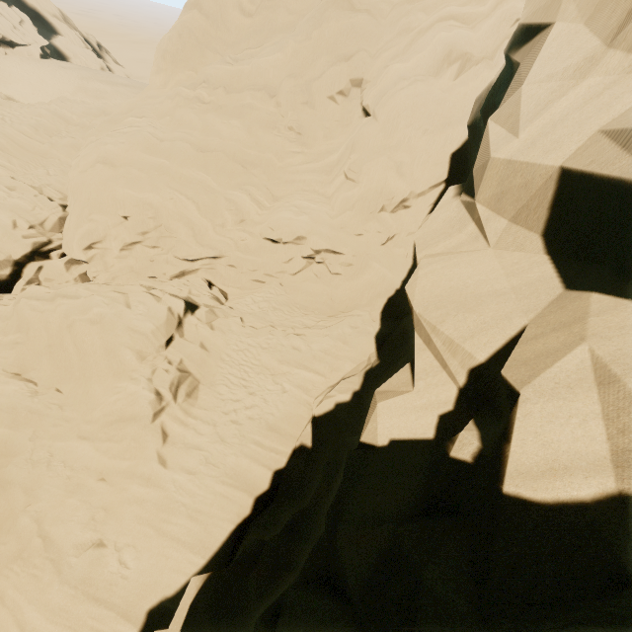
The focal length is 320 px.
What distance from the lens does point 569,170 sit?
10.6ft

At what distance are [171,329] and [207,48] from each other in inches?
695

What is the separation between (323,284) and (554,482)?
597 inches

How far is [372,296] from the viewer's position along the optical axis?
15.7 meters

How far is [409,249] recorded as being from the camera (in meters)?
15.7

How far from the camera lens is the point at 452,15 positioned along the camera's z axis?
520 inches

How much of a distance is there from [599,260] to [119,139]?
2046 centimetres

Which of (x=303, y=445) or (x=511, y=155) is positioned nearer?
(x=511, y=155)

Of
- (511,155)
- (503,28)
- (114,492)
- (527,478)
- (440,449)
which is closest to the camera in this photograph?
(527,478)

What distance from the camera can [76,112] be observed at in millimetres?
25609

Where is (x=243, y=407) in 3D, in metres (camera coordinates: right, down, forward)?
(-2.68, 3.38, 11.69)

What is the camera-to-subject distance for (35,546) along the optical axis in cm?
888

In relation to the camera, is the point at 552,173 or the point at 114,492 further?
the point at 114,492

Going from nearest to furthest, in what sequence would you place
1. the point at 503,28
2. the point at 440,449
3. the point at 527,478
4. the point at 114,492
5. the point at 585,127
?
the point at 527,478 → the point at 440,449 → the point at 585,127 → the point at 114,492 → the point at 503,28

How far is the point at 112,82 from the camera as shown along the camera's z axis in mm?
59906

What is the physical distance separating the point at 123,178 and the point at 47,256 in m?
7.12

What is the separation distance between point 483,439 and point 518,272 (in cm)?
206

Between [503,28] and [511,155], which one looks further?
[503,28]

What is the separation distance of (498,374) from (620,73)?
3.36 meters

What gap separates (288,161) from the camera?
17.2 m

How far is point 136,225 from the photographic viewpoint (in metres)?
16.2

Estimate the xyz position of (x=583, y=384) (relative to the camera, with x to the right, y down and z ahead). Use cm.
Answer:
(170, 44, 201)

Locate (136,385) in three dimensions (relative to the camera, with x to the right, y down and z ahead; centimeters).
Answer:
(-574, 223, 1012)
